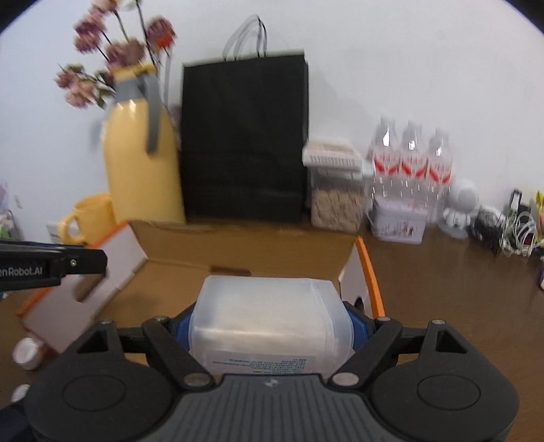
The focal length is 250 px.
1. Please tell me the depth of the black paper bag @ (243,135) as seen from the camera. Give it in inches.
17.2
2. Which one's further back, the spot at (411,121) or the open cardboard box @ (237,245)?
spot at (411,121)
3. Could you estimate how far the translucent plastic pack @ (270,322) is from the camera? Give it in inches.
4.1
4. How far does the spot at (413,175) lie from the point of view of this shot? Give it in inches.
17.6
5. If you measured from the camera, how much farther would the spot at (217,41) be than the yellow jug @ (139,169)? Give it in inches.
3.0
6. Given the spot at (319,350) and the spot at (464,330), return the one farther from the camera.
spot at (464,330)
